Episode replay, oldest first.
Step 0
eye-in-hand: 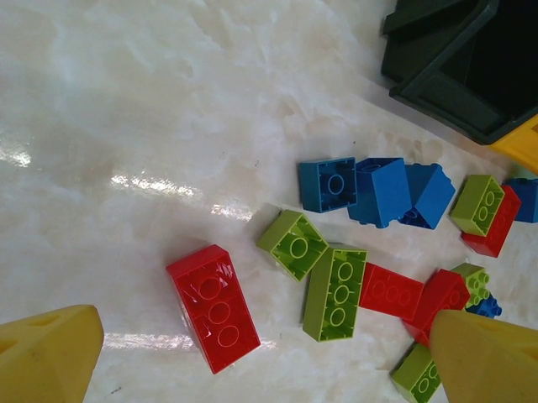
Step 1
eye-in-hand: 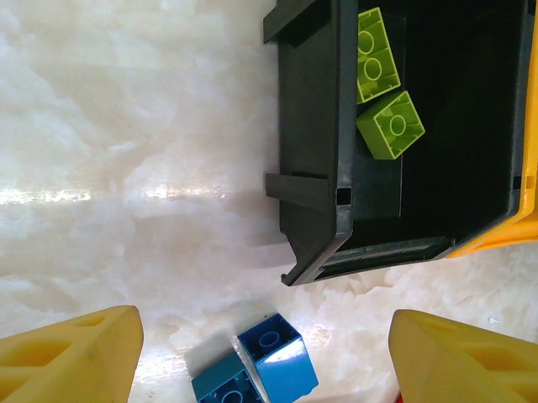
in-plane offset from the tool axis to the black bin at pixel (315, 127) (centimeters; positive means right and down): (2.3, -3.6)
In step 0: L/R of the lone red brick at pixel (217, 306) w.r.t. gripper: left
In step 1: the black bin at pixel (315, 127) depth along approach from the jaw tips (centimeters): 8.8
